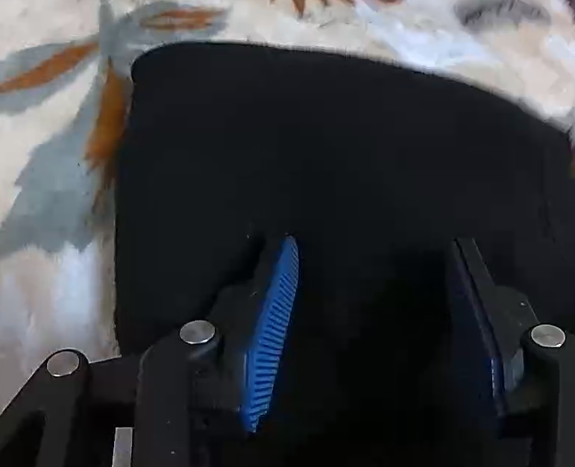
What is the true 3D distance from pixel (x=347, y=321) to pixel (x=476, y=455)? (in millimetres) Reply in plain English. The distance separating pixel (x=347, y=321) and pixel (x=476, y=455) is roughly 55 mm.
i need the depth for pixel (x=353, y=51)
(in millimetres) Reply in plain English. In this image, the depth of pixel (x=353, y=51) is roughly 230 mm.
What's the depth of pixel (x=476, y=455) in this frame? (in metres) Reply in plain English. Along the camera's viewing axis, pixel (x=476, y=455) is 0.114 m out.
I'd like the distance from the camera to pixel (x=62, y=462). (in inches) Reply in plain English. The camera sees pixel (x=62, y=462) at a depth of 2.2 in.
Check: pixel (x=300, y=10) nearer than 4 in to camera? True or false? False.
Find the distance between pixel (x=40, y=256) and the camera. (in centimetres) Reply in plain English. Looking through the camera, pixel (x=40, y=256) is about 12.4 cm away.
